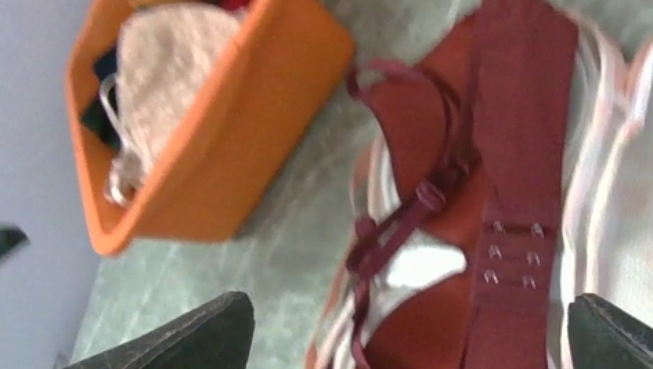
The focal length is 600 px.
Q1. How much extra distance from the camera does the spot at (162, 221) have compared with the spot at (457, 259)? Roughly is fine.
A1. 192 mm farther.

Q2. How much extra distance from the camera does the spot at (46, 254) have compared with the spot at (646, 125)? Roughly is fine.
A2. 501 mm farther.

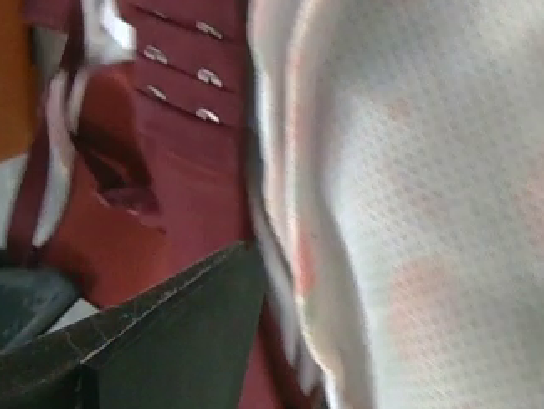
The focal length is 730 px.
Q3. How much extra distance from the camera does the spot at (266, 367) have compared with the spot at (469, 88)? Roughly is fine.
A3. 88 mm farther.

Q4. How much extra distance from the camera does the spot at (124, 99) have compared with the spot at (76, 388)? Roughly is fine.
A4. 188 mm farther.

